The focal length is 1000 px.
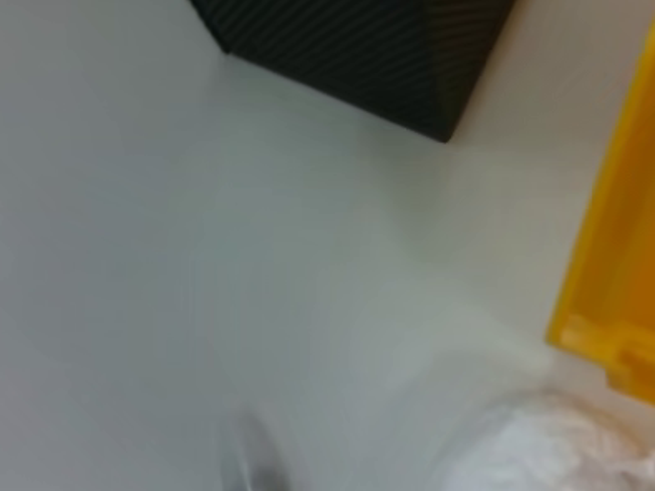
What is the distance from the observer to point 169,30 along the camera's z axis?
0.956 feet

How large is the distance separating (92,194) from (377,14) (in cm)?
11.1

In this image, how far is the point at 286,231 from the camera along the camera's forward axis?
0.885ft

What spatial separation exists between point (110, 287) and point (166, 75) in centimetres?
6.2

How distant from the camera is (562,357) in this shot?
0.814 ft

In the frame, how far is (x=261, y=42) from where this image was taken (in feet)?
0.852

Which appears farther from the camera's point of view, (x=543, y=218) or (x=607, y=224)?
(x=543, y=218)

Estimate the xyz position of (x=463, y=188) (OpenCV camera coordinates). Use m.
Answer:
(0.036, -0.015, 0.264)

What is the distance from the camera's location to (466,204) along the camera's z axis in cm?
26.3

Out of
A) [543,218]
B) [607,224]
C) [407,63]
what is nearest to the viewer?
[607,224]

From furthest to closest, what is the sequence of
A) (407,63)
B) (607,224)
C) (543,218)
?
(543,218) > (407,63) > (607,224)

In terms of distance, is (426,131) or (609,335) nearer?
(609,335)

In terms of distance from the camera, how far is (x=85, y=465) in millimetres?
263

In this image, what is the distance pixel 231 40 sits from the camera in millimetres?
270

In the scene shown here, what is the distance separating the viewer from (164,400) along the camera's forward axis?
0.866 ft

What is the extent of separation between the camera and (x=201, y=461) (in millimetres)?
258

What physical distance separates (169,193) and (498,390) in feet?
0.341

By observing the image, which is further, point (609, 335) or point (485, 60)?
point (485, 60)

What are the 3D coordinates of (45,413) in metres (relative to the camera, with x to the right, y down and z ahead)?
(-0.073, 0.044, 0.269)

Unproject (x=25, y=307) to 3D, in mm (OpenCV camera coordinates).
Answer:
(-81, 17, 277)

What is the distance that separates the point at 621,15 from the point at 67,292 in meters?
0.167

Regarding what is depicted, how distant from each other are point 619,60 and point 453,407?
0.337 feet

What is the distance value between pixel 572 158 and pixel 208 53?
0.106m
